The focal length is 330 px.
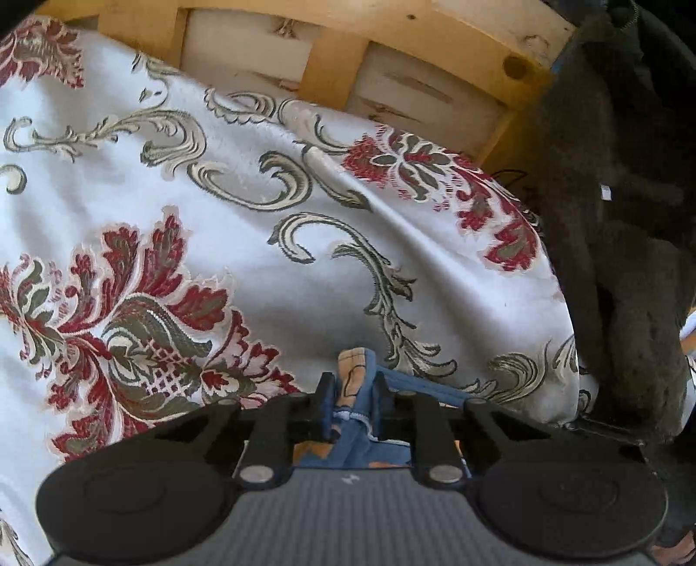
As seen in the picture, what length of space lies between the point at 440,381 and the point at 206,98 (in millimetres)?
243

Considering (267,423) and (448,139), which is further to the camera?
(448,139)

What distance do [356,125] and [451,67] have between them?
11.5 centimetres

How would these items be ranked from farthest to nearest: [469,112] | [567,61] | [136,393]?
[469,112] → [567,61] → [136,393]

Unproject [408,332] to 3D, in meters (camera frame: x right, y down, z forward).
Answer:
(0.031, 0.018, 0.179)

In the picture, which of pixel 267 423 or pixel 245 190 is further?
pixel 245 190

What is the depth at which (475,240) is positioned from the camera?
6.77 inches

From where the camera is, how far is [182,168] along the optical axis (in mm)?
164

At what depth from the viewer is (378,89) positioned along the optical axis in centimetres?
26.8

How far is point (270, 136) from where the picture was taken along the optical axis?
16.5 cm

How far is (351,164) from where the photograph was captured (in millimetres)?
195

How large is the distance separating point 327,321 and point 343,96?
8.65 inches

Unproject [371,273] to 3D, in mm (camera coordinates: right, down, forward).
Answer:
(10, -14, 164)

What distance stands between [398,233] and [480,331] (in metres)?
0.070

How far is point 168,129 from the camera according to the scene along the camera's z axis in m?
0.176

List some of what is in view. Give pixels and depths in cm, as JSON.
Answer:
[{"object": "floral bedspread", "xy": [217, 218], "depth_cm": 15.3}]

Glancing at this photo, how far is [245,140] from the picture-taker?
0.173 meters

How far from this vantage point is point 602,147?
170 mm
